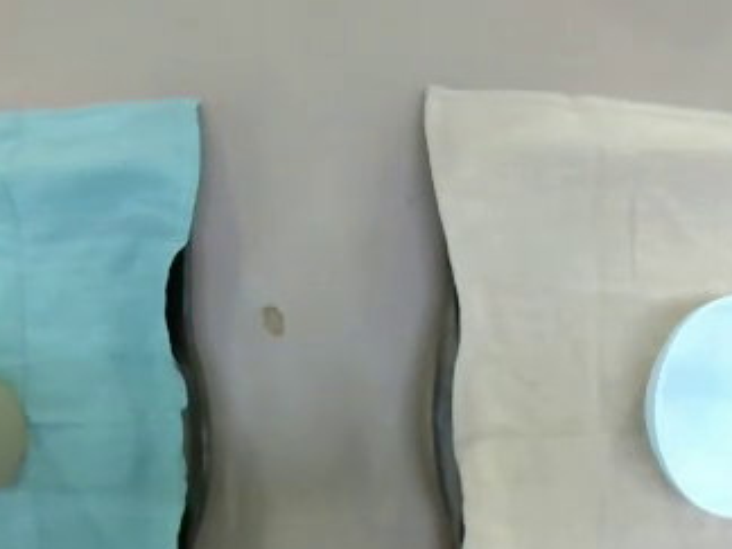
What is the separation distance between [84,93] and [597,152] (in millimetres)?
283

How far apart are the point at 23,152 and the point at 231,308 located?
0.140m

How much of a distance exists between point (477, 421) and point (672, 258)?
13.9 cm

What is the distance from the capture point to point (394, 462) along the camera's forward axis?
0.433 m

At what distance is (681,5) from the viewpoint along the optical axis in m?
0.483

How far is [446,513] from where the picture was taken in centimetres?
43.0

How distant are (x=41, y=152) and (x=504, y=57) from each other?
267 millimetres

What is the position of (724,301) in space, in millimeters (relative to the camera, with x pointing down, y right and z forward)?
(10, 190, 407)

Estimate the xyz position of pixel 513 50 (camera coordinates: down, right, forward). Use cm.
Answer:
(-13.2, 9.0, 47.0)

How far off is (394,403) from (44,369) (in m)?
0.186

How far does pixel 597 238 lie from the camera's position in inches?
16.78

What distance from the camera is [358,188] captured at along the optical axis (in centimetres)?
44.8

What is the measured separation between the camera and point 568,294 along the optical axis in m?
0.419

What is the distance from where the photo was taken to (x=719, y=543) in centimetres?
41.1

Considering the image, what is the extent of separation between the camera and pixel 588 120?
0.454m

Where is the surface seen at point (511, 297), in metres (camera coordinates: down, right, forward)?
(0.011, 0.076, 0.420)

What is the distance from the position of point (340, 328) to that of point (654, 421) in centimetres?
17.3

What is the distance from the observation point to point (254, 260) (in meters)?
0.434
